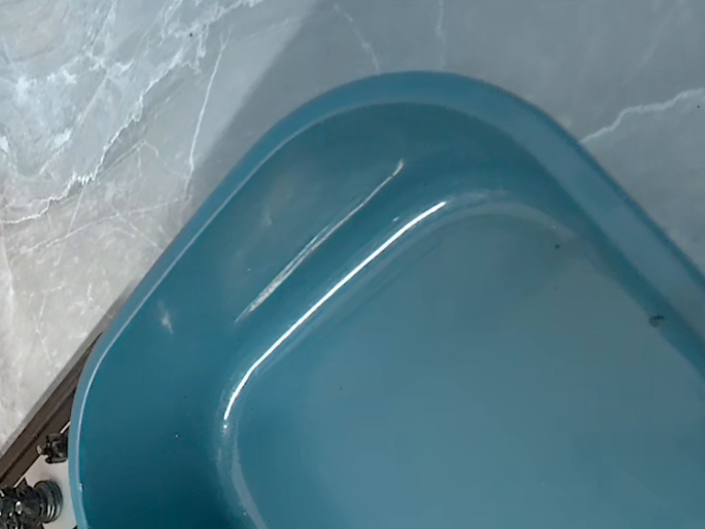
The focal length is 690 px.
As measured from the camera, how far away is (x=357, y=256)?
8.85 inches

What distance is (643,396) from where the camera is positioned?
7.61 inches

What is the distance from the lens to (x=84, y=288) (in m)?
0.301

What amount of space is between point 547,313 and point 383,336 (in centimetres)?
4.3

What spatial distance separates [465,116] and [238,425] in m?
0.135

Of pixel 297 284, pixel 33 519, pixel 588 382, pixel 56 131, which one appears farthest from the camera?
pixel 56 131

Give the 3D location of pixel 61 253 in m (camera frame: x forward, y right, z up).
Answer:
(0.311, -0.135, 0.007)

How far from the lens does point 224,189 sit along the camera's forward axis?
17.6 cm

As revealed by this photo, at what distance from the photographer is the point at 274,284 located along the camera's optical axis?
0.224m

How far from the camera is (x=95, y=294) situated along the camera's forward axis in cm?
29.8

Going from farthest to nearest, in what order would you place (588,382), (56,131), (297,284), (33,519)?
(56,131), (33,519), (297,284), (588,382)

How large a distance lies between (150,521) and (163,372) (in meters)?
0.047

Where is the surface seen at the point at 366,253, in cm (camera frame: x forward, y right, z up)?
(22.4, 0.2, 0.2)

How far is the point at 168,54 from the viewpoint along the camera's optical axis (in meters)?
0.281

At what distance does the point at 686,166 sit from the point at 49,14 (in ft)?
0.861

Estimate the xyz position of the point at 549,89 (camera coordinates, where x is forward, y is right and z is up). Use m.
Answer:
(0.212, 0.045, 0.040)

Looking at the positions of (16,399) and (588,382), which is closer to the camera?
(588,382)

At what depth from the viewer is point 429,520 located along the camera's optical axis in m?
0.214

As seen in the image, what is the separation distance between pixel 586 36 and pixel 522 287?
5.8 centimetres

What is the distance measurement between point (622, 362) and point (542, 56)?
75mm

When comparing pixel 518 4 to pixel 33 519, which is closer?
pixel 518 4

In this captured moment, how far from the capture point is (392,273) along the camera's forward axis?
0.223 metres

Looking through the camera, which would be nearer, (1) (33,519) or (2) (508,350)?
(2) (508,350)
